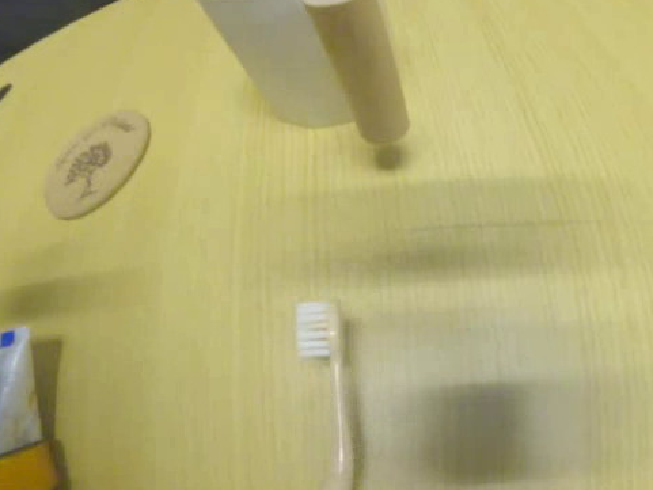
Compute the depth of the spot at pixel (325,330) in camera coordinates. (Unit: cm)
About 16.1 cm.
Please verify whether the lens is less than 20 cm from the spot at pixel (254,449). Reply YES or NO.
YES.
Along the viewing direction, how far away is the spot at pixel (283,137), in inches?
About 9.0 in.
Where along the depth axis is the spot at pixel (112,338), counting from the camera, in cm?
About 19.9 cm.
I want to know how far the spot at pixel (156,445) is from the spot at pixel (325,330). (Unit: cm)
About 10.2 cm.
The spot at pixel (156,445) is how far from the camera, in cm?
About 16.8 cm.
